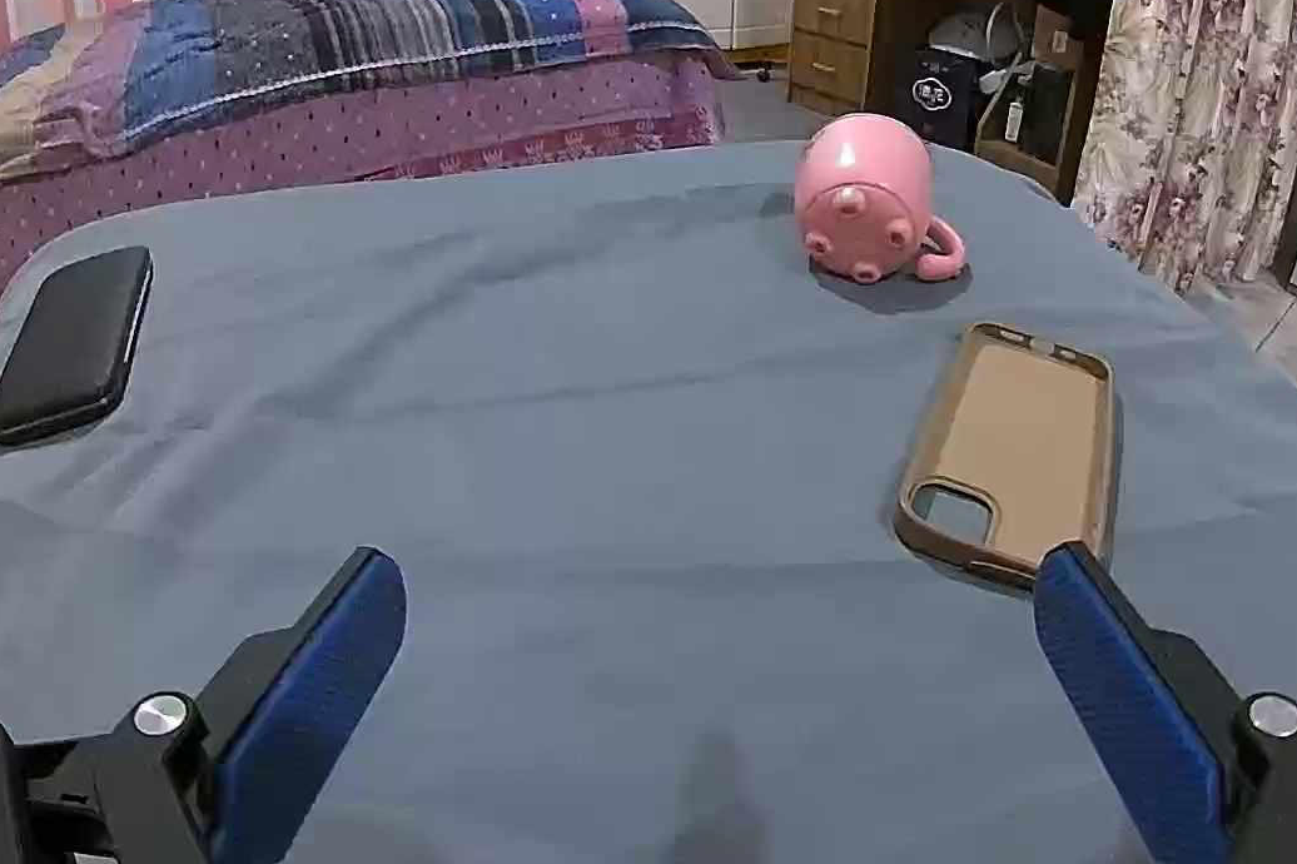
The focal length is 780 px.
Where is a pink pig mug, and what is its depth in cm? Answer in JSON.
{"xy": [864, 172], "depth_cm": 38.7}
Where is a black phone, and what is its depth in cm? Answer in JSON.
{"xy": [64, 375], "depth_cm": 27.3}
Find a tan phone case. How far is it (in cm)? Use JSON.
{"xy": [1017, 431], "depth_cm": 30.0}
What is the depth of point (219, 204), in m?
0.44
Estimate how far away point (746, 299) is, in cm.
38.4
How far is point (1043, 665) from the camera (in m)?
0.21
